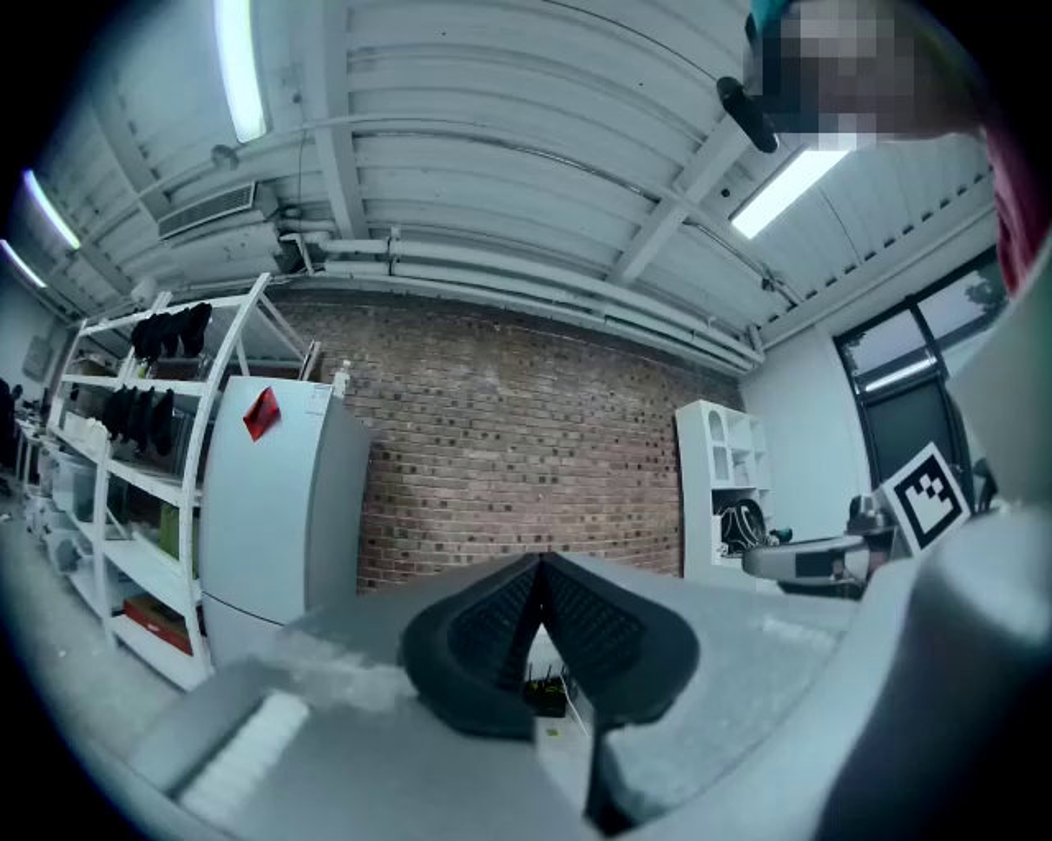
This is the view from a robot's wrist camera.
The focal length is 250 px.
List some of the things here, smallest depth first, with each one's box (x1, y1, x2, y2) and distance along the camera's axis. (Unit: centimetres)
- white bottle: [332, 360, 350, 399]; 88.9 cm
- white metal shelving unit: [676, 401, 771, 590]; 148.3 cm

